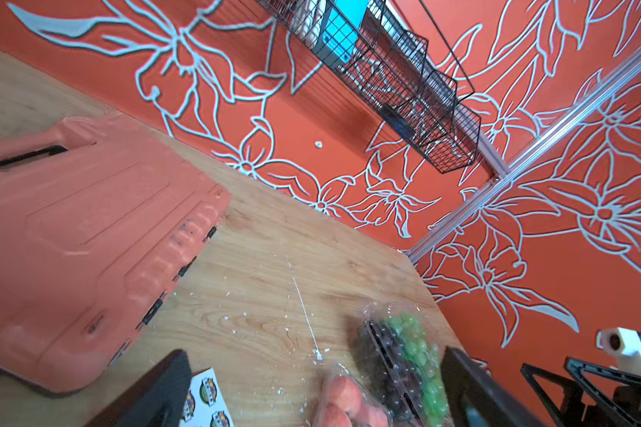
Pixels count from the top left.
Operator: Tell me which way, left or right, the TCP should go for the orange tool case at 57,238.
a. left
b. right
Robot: a
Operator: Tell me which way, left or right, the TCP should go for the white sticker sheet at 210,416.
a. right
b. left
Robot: b
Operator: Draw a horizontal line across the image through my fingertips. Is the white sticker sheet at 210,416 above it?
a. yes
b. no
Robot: b
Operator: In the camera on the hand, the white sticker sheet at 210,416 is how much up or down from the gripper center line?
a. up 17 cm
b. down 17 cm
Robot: b
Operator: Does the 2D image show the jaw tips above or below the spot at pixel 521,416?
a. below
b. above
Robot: b
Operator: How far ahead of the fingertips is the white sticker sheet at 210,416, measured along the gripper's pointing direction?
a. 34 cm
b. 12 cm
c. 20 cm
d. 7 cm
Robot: d
